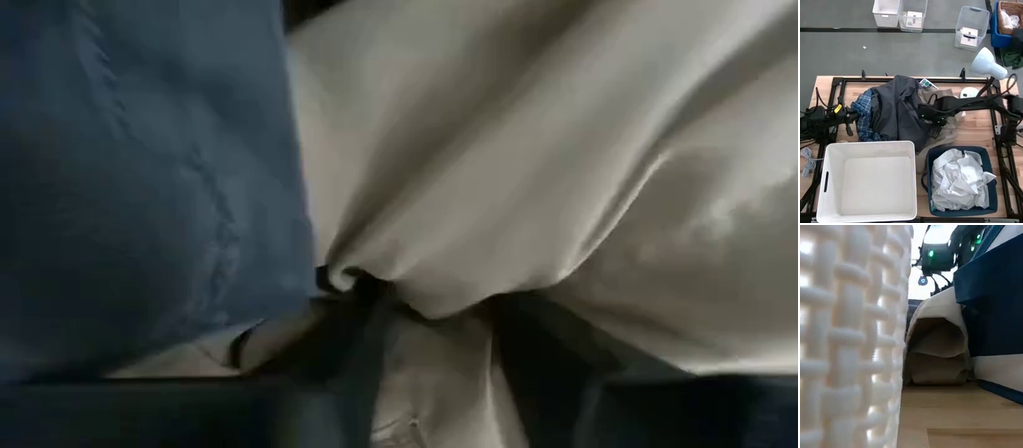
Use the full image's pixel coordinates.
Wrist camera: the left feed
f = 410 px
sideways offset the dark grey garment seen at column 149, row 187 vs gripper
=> About 6.3 cm left.
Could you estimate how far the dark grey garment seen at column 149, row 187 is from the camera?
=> Maybe 8.3 cm.
